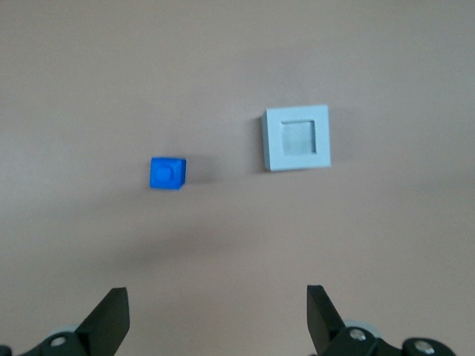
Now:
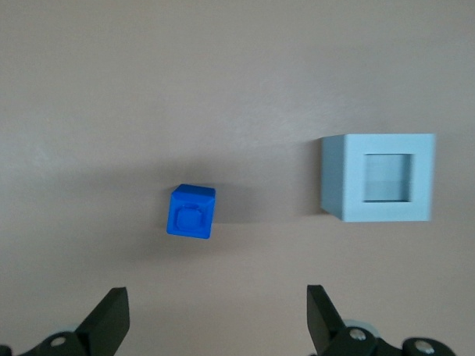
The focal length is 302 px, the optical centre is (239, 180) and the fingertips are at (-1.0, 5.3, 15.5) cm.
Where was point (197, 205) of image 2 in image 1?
[169, 166]
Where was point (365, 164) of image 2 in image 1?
[282, 129]
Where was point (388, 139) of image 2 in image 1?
[296, 111]
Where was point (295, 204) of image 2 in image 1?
[246, 166]
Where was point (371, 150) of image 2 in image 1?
[284, 119]
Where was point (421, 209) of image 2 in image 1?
[324, 158]
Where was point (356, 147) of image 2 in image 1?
[273, 117]
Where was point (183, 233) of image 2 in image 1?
[161, 186]
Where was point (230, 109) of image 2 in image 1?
[193, 100]
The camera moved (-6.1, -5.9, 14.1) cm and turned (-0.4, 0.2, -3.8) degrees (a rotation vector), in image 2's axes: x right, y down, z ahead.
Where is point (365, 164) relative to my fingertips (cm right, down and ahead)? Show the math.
In image 1: (282, 129)
Lens distortion: small
With the camera's turn undone = (282, 129) rotated by (0.4, -0.2, 3.8) degrees = (284, 130)
Disparity in x = 284 − 365 = -81 px
Pixels from centre = 284 − 239 = 45 px
Depth = (focal length × move right − pixels from centre × move ahead) ÷ disparity = (302 × (-6.1) − 45 × 14.1) ÷ (-81) = (-1842.2 − 634.5) ÷ (-81) = -2476.7 ÷ (-81) = 30.6 cm
Right of the camera = (x − centre x) × depth ÷ focal length = (365 − 239) × 30.6 ÷ 302 = 12.8 cm
Down from the camera = (y − centre y) × depth ÷ focal length = (164 − 180) × 30.6 ÷ 302 = -1.6 cm
From the fingertips = (right, down, depth) − fingertips = (12.8, -1.6, 30.6) − (-1.0, 5.3, 15.5) = (13.8, -6.9, 15.1) cm
Between the fingers? no
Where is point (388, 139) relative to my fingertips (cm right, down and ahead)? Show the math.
In image 1: (296, 111)
Lens distortion: small
With the camera's turn undone = (296, 111) rotated by (0.4, -0.2, 3.8) degrees = (300, 113)
Disparity in x = 300 − 388 = -88 px
Pixels from centre = 300 − 239 = 61 px
Depth = (focal length × move right − pixels from centre × move ahead) ÷ disparity = (302 × (-6.1) − 61 × 14.1) ÷ (-88) = (-1842.2 − 860.1) ÷ (-88) = -2702.3 ÷ (-88) = 30.7 cm
Right of the camera ≈ 15.3 cm
Down from the camera ≈ -4.3 cm
From the fingertips = (right, down, depth) − fingertips = (15.3, -4.3, 30.7) − (-1.0, 5.3, 15.5) = (16.3, -9.6, 15.2) cm
Between the fingers? no
